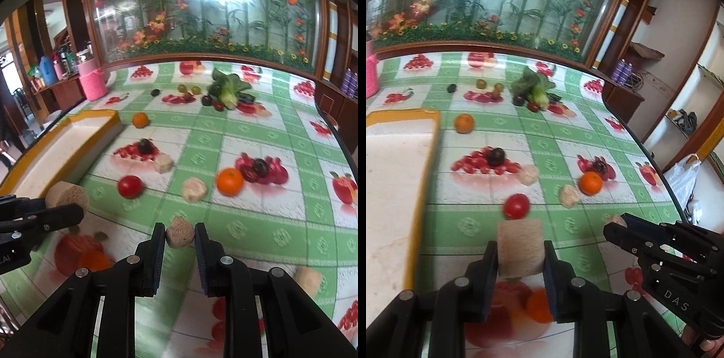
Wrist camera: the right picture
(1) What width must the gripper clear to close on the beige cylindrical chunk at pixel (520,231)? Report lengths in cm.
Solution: 2.6
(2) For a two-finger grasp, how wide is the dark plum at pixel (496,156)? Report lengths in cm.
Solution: 2.7
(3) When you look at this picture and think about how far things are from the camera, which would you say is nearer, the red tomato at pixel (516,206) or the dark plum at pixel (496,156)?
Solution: red tomato
